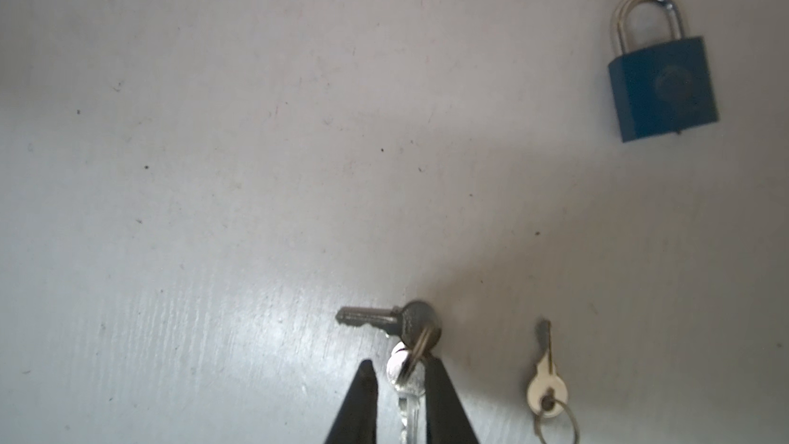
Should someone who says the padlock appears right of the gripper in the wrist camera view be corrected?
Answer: no
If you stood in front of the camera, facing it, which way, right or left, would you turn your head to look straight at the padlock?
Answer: left
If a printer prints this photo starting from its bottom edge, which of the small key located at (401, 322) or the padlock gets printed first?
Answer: the small key
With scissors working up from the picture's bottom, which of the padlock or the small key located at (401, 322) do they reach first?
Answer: the small key
